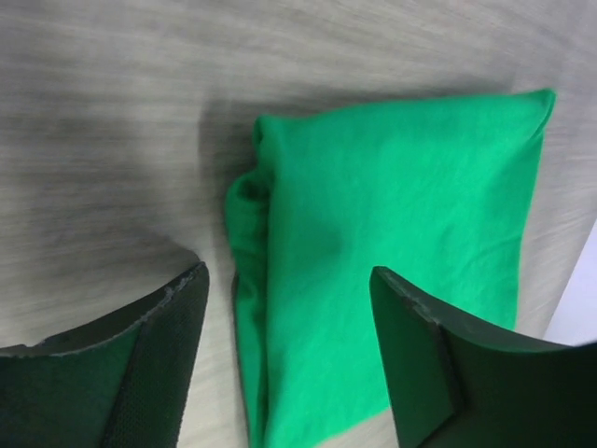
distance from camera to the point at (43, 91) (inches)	3.9
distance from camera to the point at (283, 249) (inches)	5.7
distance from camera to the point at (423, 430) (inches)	3.5
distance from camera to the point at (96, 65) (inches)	4.1
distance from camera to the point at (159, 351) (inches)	3.7
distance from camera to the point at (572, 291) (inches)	25.4
